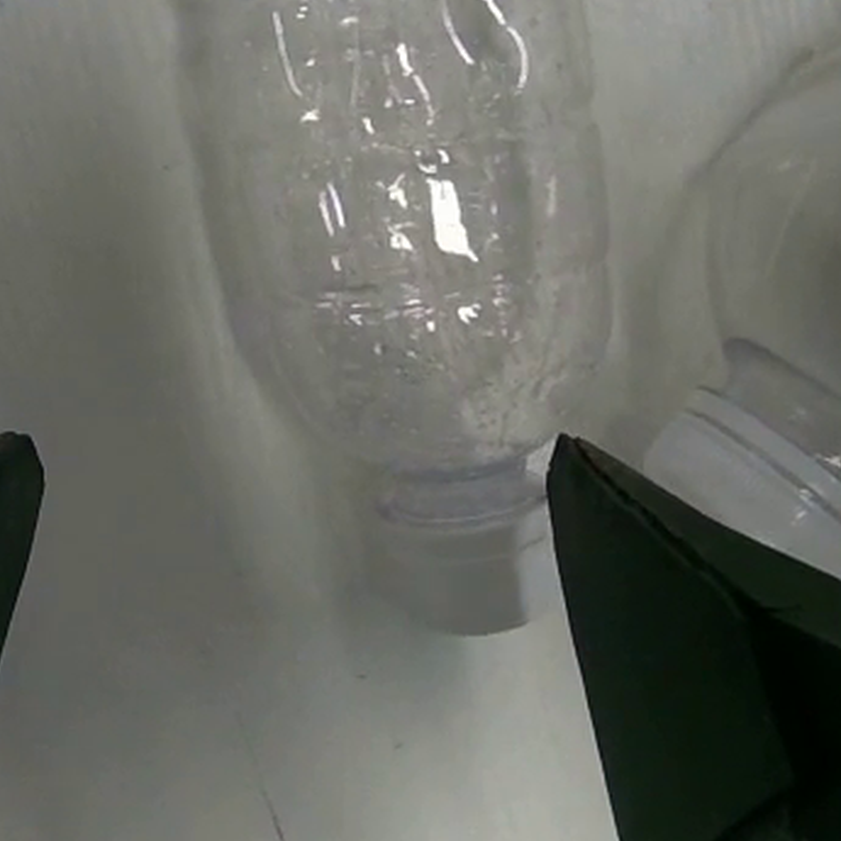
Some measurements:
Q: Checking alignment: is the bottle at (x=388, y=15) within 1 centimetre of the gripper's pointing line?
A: no
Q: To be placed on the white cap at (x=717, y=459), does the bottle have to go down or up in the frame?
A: down
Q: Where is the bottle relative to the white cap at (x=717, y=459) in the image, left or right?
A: left
